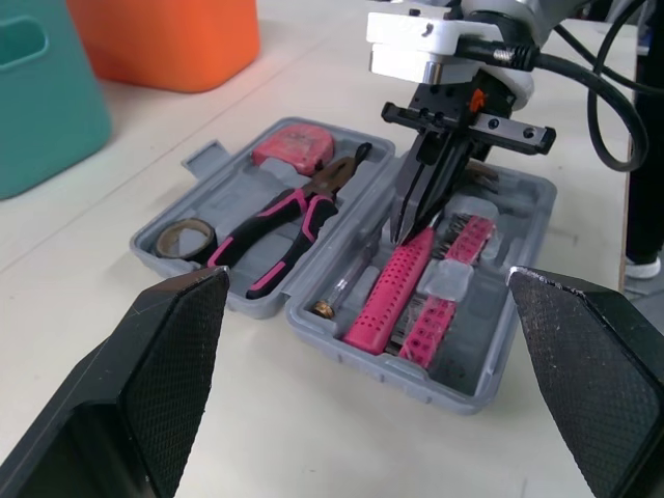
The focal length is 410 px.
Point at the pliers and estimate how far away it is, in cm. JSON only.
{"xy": [305, 234], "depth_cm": 28.0}
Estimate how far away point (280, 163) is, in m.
0.34
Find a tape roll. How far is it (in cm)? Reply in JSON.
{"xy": [185, 240], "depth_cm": 29.4}
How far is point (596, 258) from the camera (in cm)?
27.8
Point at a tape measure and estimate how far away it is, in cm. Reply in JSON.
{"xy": [296, 144], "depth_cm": 35.4}
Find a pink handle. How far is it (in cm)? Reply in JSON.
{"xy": [389, 291], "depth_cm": 24.1}
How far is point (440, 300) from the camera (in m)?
0.24
